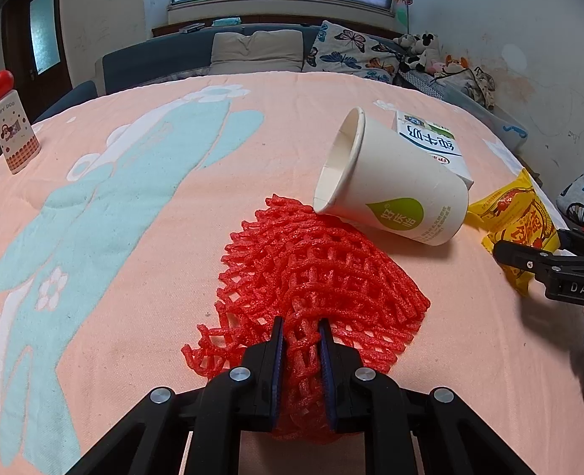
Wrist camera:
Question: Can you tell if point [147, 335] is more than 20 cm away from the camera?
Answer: nope

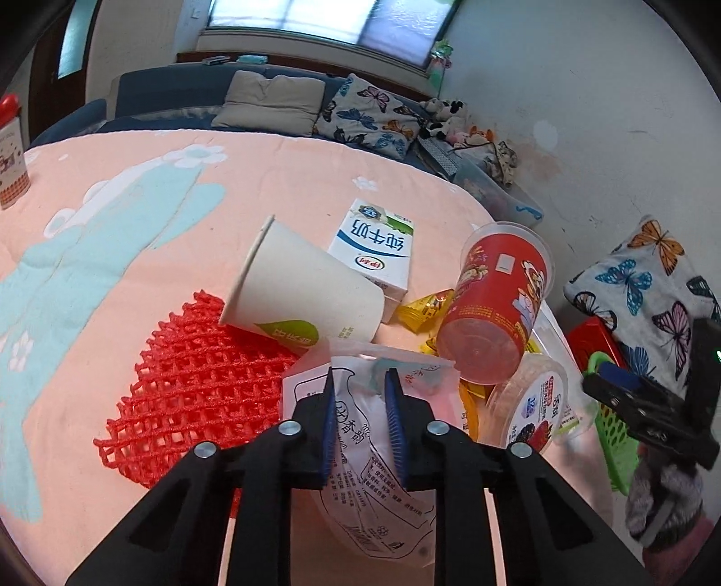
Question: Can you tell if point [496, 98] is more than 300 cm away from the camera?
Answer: nope

